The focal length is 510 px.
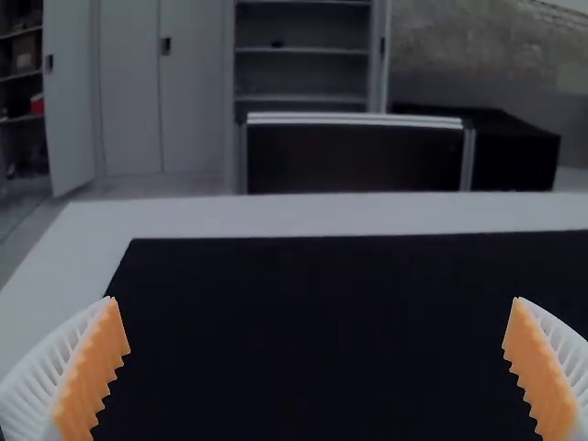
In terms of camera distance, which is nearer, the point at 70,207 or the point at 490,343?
the point at 490,343

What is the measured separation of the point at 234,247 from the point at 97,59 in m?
3.158

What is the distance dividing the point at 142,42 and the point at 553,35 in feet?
11.767

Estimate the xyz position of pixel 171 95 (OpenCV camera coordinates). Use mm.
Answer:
(-1086, -978, 3434)

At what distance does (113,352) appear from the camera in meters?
0.114

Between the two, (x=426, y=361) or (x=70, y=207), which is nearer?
(x=426, y=361)

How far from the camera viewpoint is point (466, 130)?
166.3cm

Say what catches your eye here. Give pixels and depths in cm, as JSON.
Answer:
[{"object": "dark panel", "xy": [354, 161], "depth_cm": 165.6}]

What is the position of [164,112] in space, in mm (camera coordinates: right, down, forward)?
(-1144, -859, 3483)

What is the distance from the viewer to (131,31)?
10.478 feet

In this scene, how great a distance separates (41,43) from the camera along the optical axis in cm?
325.2

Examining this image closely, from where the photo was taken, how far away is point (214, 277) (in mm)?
723

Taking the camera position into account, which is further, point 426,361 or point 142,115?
point 142,115

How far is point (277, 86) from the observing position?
12.682 feet

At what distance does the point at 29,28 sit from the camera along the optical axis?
3.097 metres

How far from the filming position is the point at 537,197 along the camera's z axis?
45.12 inches

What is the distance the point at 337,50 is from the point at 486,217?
300.7 cm

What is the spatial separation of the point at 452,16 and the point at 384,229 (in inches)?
141.64
